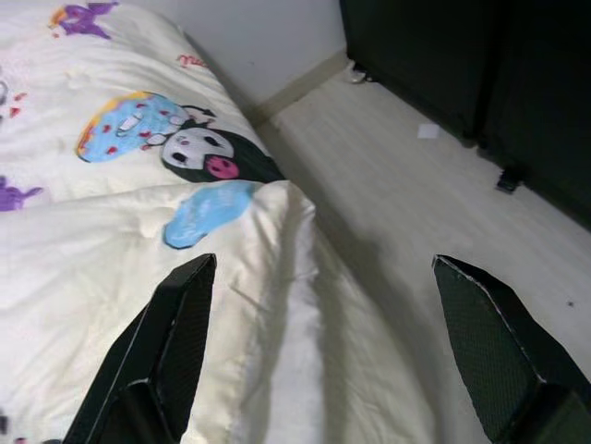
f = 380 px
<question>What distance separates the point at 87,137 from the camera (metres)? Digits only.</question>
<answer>0.561</answer>
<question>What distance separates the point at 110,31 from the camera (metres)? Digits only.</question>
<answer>0.757</answer>
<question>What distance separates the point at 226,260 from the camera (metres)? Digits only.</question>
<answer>0.305</answer>
